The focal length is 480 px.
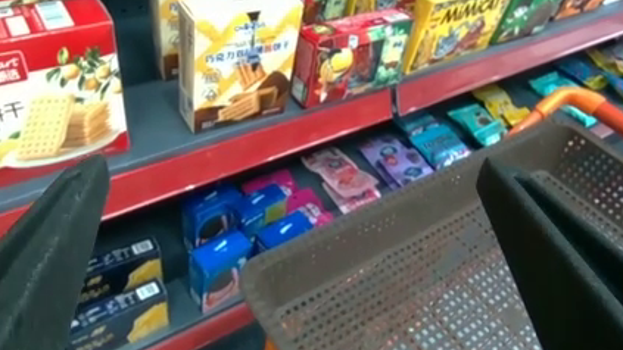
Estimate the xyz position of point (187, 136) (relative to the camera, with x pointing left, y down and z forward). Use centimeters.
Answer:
(13.8, -4.3, 52.6)

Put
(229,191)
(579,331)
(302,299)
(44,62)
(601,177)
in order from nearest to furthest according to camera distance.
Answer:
(579,331) → (44,62) → (302,299) → (601,177) → (229,191)

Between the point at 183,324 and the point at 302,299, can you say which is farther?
the point at 183,324

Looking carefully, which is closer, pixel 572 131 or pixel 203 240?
pixel 572 131

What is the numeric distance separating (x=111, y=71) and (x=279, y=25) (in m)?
0.172

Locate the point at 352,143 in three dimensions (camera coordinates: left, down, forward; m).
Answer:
(-0.098, -0.077, 1.194)

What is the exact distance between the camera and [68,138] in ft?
1.450

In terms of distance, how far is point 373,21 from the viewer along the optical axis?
58.1 cm

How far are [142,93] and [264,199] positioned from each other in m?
0.449

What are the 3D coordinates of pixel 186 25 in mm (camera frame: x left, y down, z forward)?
(121, -144, 455)

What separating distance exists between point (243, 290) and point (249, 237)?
472 millimetres

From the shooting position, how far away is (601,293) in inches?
3.40

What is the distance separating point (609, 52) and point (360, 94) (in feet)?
4.489

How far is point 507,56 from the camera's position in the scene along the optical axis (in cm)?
77.3

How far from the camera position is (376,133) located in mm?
1240

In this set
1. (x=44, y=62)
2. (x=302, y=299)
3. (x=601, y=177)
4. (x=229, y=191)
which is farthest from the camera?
(x=229, y=191)

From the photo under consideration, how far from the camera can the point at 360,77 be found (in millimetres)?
604

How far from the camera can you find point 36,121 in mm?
410

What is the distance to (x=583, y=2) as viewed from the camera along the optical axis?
87.6 cm

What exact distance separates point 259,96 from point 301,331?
27.1 centimetres

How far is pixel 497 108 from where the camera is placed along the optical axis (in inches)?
54.50

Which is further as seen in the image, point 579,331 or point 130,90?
point 130,90

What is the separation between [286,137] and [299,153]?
1.816 ft
